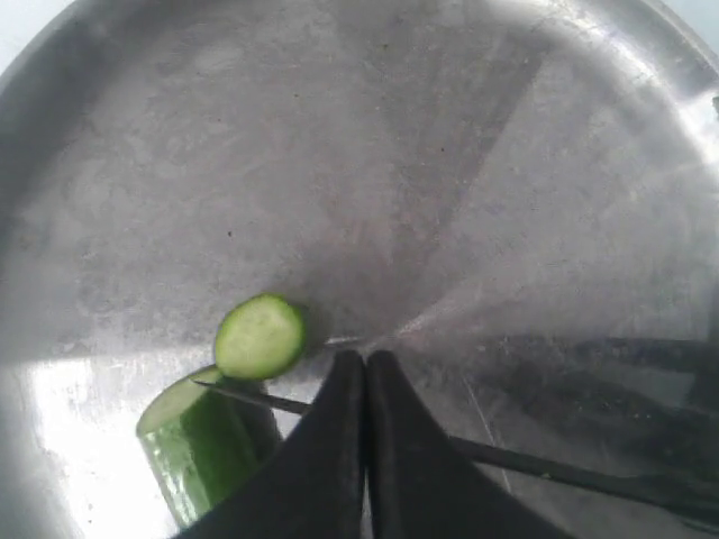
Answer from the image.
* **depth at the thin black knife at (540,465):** 16cm
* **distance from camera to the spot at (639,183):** 17cm
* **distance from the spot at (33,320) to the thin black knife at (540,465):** 15cm
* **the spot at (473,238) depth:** 17cm
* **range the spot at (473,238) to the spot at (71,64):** 13cm
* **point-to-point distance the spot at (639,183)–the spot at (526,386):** 7cm
